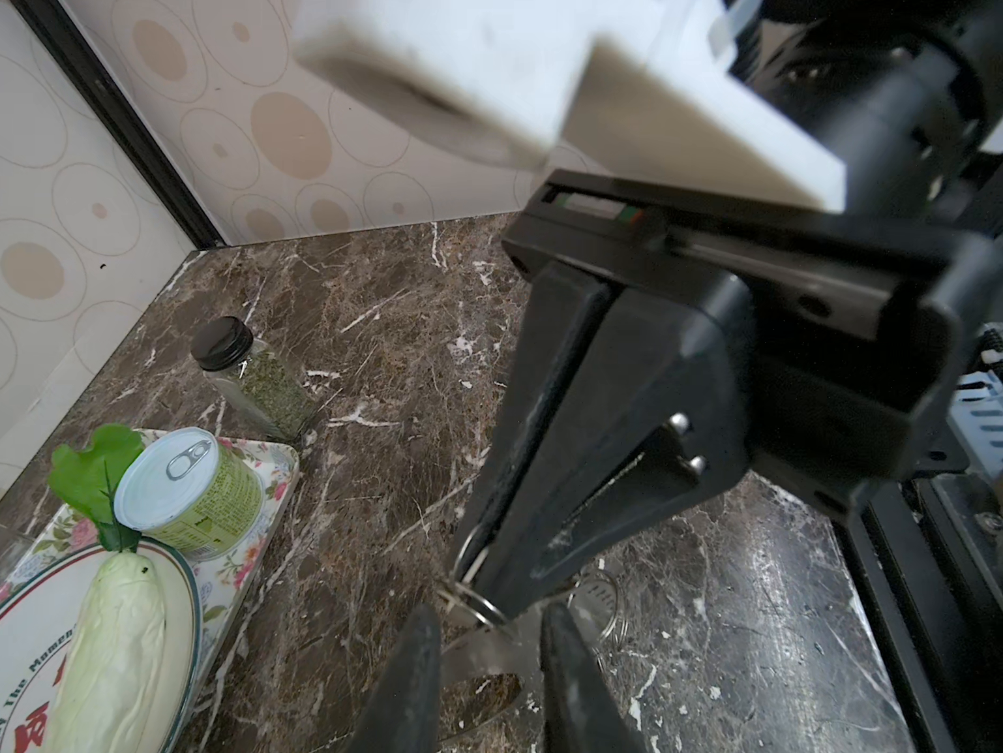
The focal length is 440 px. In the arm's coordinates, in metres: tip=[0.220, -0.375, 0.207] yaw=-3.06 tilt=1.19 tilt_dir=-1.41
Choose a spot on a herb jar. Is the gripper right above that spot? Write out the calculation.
Herb jar: pixel (252, 375)
Going straight down, the gripper lands at: (498, 638)
Gap right in the image ≈ -0.212 m
Gap up in the image ≈ 0.203 m
Image right, in the arm's axes = (cos(yaw), sin(yaw)) = (cos(-3.06), sin(-3.06)) = (-0.997, -0.082)
Image up, in the arm's axes = (-sin(yaw), cos(yaw)) = (0.082, -0.997)
Move = gap right × image right + gap up × image up = -0.212 × (-0.997, -0.082) + 0.203 × (0.082, -0.997) = (0.228, -0.185) m
Target = tip + move = (0.220, -0.375) + (0.228, -0.185) = (0.448, -0.560) m
Distance to move = √(0.228² + (-0.185)²) = 0.294 m
Lined up (within 0.02 m)? 0.294 ≥ 0.02, so no
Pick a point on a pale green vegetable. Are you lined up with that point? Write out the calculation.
Pale green vegetable: pixel (108, 682)
Going straight down, the gripper lands at: (498, 638)
Gap right in the image ≈ -0.253 m
Gap up in the image ≈ 0.017 m (measured in the arm's xy plane; from this camera angle, the point appears below the landing spot)
Image right, in the arm's axes = (cos(yaw), sin(yaw)) = (cos(-3.06), sin(-3.06)) = (-0.997, -0.082)
Image up, in the arm's axes = (-sin(yaw), cos(yaw)) = (0.082, -0.997)
Move = gap right × image right + gap up × image up = -0.253 × (-0.997, -0.082) + 0.017 × (0.082, -0.997) = (0.254, 0.004) m
Target = tip + move = (0.220, -0.375) + (0.254, 0.004) = (0.474, -0.371) m
Distance to move = √(0.254² + 0.004²) = 0.254 m
Lined up (within 0.02 m)? 0.254 ≥ 0.02, so no
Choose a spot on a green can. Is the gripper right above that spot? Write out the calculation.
Green can: pixel (190, 492)
Going straight down, the gripper lands at: (498, 638)
Gap right in the image ≈ -0.236 m
Gap up in the image ≈ 0.119 m
Image right, in the arm's axes = (cos(yaw), sin(yaw)) = (cos(-3.06), sin(-3.06)) = (-0.997, -0.082)
Image up, in the arm's axes = (-sin(yaw), cos(yaw)) = (0.082, -0.997)
Move = gap right × image right + gap up × image up = -0.236 × (-0.997, -0.082) + 0.119 × (0.082, -0.997) = (0.245, -0.099) m
Target = tip + move = (0.220, -0.375) + (0.245, -0.099) = (0.465, -0.474) m
Distance to move = √(0.245² + (-0.099)²) = 0.264 m
Lined up (within 0.02 m)? 0.264 ≥ 0.02, so no
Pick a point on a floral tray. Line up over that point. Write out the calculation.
Floral tray: pixel (225, 573)
Going straight down, the gripper lands at: (498, 638)
Gap right in the image ≈ -0.240 m
Gap up in the image ≈ 0.087 m
Image right, in the arm's axes = (cos(yaw), sin(yaw)) = (cos(-3.06), sin(-3.06)) = (-0.997, -0.082)
Image up, in the arm's axes = (-sin(yaw), cos(yaw)) = (0.082, -0.997)
Move = gap right × image right + gap up × image up = -0.240 × (-0.997, -0.082) + 0.087 × (0.082, -0.997) = (0.246, -0.067) m
Target = tip + move = (0.220, -0.375) + (0.246, -0.067) = (0.466, -0.442) m
Distance to move = √(0.246² + (-0.067)²) = 0.255 m
Lined up before the move (within 0.02 m)? 0.255 ≥ 0.02, so no
